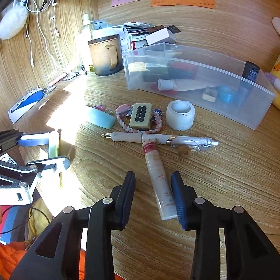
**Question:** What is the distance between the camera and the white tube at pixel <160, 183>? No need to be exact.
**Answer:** 11cm

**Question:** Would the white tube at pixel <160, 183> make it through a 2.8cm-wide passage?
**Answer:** Yep

